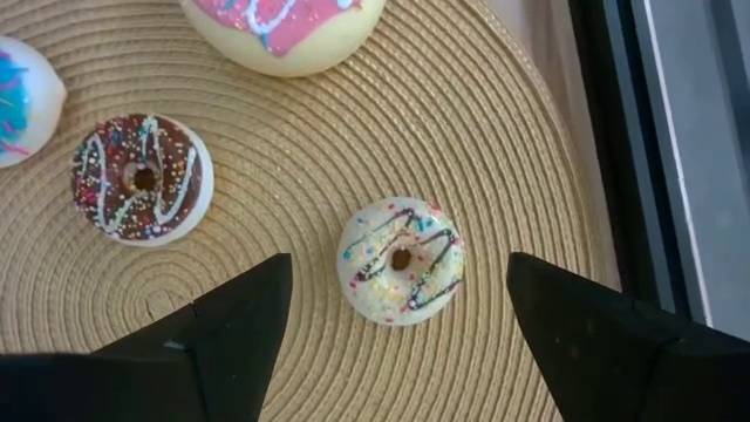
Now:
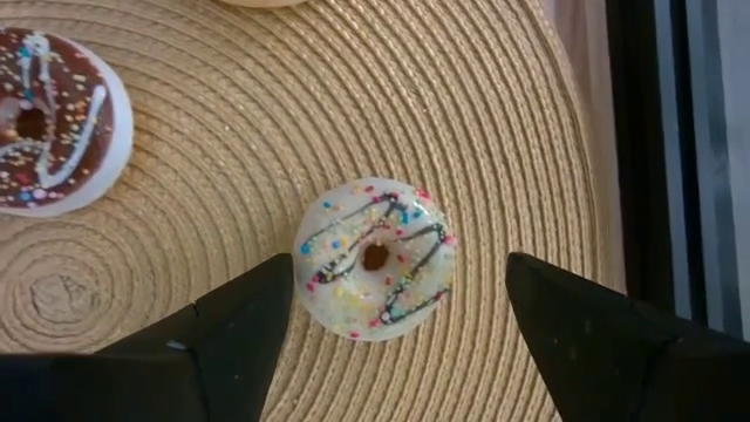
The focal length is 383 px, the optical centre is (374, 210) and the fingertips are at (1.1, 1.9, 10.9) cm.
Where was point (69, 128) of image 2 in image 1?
[174, 180]
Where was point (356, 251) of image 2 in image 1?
[386, 255]
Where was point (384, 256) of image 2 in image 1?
[408, 257]
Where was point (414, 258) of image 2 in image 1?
[431, 257]
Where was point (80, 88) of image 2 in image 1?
[179, 151]
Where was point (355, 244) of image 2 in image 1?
[385, 250]
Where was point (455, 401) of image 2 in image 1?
[477, 375]
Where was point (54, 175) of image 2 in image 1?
[166, 215]
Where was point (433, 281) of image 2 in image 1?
[447, 274]
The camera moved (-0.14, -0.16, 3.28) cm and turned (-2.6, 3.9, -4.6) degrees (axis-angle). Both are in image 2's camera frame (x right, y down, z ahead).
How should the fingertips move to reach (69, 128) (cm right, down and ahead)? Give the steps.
Match in image 1: (174, 180)
Lens distortion: small
Corrected for the turn = (174, 180) rotated by (2.6, -3.9, 4.6) degrees = (142, 143)
Disparity in x = 142 - 69 = 73 px
Pixels from centre = 142 - 374 = -232 px
Depth = (focal length · move right - pixels from centre · move ahead) / disparity = (383 · (-0.14) - (-232) · 3.28) / 73 = (-53.62 - (-760.96)) / 73 = 707.34 / 73 = 9.7 cm
Right of the camera = (x - centre x) · depth / focal length = (69 - 374) · 9.7 / 383 = -7.7 cm
Down from the camera = (y - centre y) · depth / focal length = (128 - 210) · 9.7 / 383 = -2.1 cm
From the fingertips = (right, down, depth) - fingertips = (-7.7, -2.1, 9.7) - (1.1, 1.9, 10.9) = (-8.8, -4.0, -1.2) cm
Is that point where the fingertips would close? no
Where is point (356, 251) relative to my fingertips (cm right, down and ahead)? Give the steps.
Match in image 1: (386, 255)
Lens distortion: small
Corrected for the turn = (386, 255) rotated by (2.6, -3.9, 4.6) degrees = (357, 237)
Disparity in y = 237 - 251 = -14 px
Pixels from centre = 237 - 210 = 27 px
Depth = (focal length · move down - pixels from centre · move ahead) / disparity = (383 · (-0.16) - 27 · 3.28) / (-14) = (-61.28 - 88.56) / (-14) = -149.84 / (-14) = 10.7 cm
Right of the camera = (x - centre x) · depth / focal length = (356 - 374) · 10.7 / 383 = -0.5 cm
Down from the camera = (y - centre y) · depth / focal length = (251 - 210) · 10.7 / 383 = 1.1 cm
From the fingertips = (right, down, depth) - fingertips = (-0.5, 1.1, 10.7) - (1.1, 1.9, 10.9) = (-1.6, -0.8, -0.2) cm
Is that point where the fingertips would close? yes
